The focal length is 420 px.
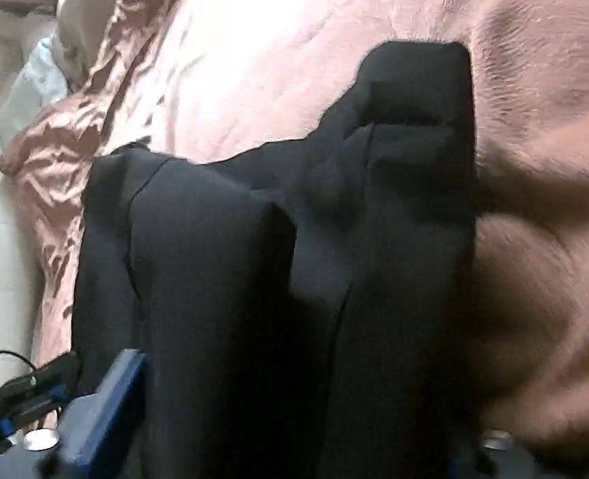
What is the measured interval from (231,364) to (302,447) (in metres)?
0.03

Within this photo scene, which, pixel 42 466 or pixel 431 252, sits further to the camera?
pixel 431 252

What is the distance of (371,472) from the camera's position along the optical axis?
0.09m

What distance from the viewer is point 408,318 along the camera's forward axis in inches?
3.50

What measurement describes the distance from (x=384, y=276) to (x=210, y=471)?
0.201ft

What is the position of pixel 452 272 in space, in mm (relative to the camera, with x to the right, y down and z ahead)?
(34, 7, 88)

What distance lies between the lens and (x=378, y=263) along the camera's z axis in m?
0.09

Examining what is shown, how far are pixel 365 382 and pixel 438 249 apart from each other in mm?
33

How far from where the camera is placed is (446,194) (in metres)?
0.09

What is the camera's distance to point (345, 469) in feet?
0.29

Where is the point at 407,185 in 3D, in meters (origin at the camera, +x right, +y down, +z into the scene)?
(0.026, -0.012, 0.094)

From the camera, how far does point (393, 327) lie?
90mm

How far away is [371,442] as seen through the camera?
87 millimetres

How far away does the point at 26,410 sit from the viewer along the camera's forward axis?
7.90 inches

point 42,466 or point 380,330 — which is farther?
point 380,330

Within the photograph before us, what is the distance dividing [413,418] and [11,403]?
0.758 feet

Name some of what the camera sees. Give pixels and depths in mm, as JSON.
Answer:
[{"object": "garment", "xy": [273, 278], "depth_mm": 98}]
